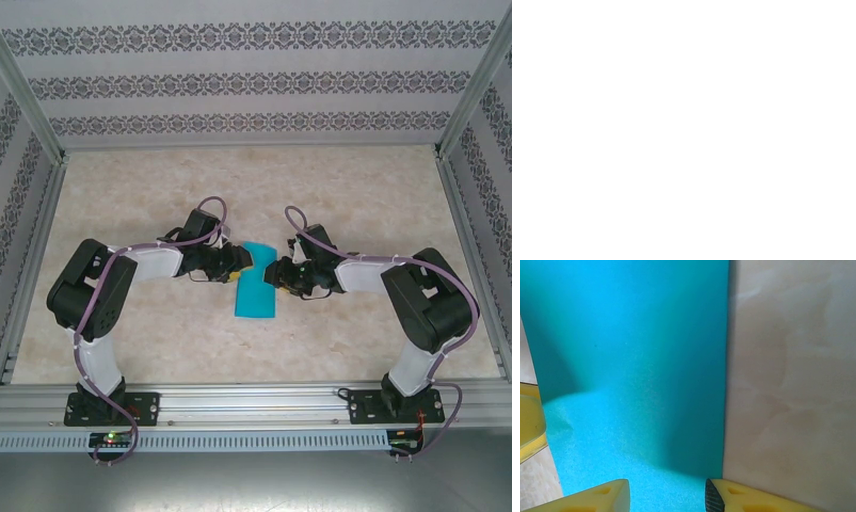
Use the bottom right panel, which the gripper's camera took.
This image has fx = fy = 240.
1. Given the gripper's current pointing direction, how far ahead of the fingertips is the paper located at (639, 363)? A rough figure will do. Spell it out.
Twenty-seven millimetres
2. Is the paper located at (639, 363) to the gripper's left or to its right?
Left
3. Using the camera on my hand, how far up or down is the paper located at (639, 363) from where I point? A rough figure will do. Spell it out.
Forty-four millimetres up
